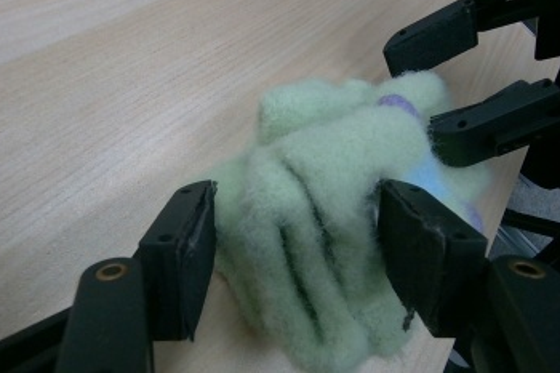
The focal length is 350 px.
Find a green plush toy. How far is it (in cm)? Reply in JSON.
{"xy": [341, 140], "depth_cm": 9.2}
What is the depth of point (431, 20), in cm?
15.3
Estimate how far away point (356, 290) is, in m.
0.090
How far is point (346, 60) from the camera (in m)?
0.182
